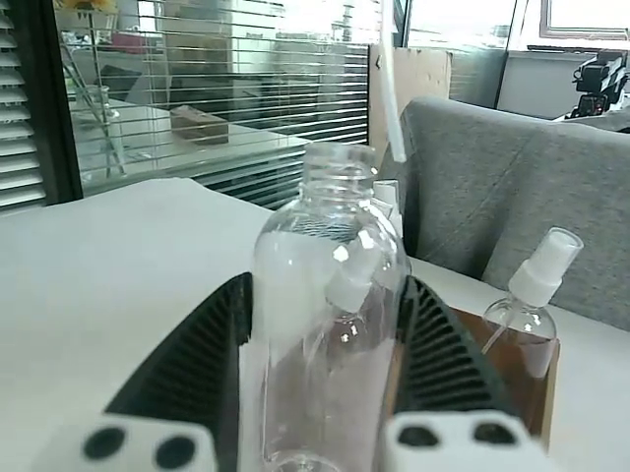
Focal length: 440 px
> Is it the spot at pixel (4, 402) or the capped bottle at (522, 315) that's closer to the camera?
It looks like the capped bottle at (522, 315) is nearer.
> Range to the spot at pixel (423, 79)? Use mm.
About 1287 millimetres from the camera.
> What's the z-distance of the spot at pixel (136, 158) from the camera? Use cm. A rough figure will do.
Roughly 91 centimetres.
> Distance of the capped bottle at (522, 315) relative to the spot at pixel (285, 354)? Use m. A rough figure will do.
approx 0.19 metres
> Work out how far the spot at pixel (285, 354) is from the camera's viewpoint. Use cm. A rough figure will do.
The depth is 12 centimetres.
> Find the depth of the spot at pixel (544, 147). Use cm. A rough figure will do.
Close to 42 centimetres.
